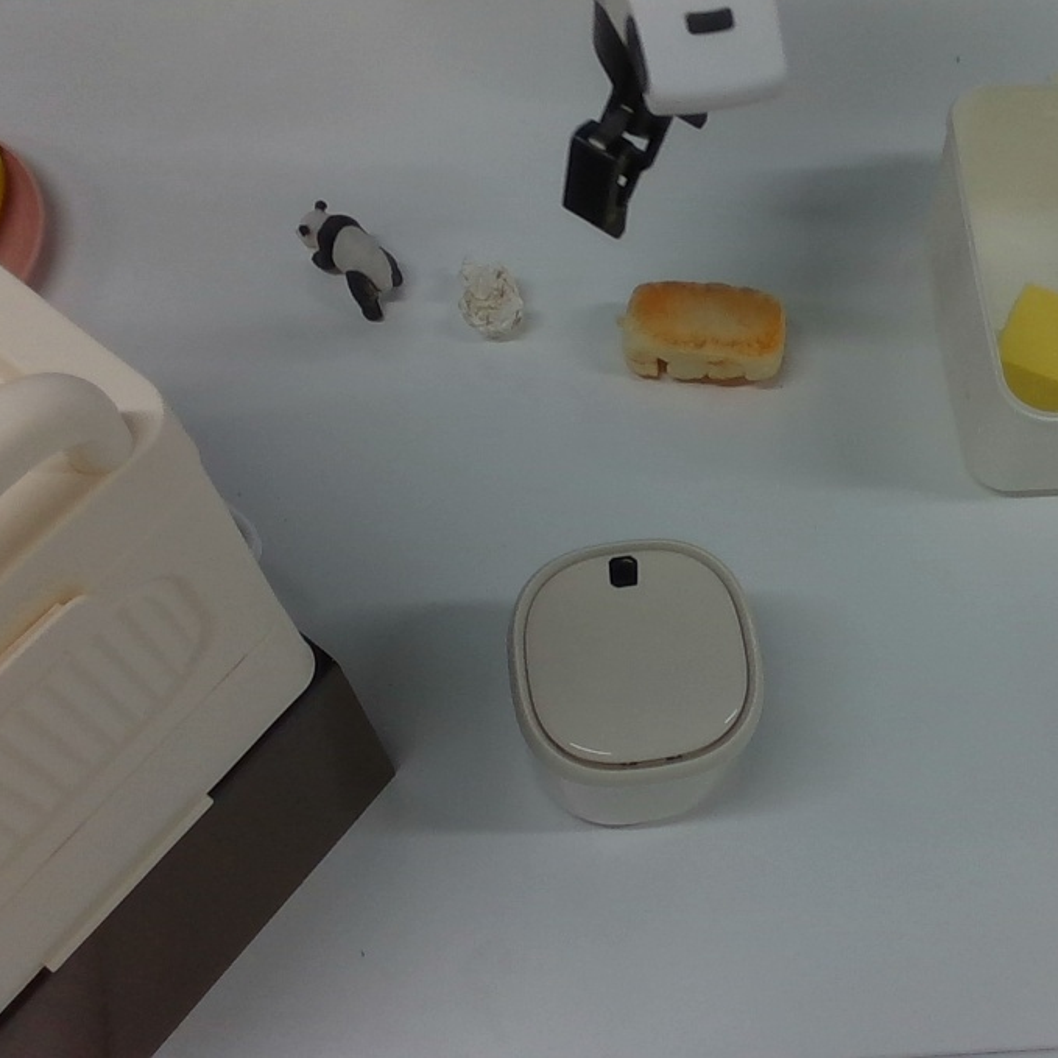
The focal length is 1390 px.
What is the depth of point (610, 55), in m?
0.693
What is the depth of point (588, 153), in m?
0.713
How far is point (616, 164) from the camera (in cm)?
71.3
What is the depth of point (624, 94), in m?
0.708
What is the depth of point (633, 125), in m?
0.720
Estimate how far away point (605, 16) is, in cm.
67.5
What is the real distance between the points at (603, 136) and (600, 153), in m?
0.009
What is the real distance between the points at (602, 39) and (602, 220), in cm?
9.7
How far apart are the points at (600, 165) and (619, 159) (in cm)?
1.2
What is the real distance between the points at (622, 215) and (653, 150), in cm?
5.2
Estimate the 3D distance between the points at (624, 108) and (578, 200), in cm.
5.7
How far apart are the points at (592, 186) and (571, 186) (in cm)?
1.5
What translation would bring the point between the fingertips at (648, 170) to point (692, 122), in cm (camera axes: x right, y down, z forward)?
2.6, -3.2, 1.2
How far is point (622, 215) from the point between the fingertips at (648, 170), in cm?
5.4
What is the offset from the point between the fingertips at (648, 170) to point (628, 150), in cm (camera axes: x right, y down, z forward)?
-1.1, 0.6, -7.1
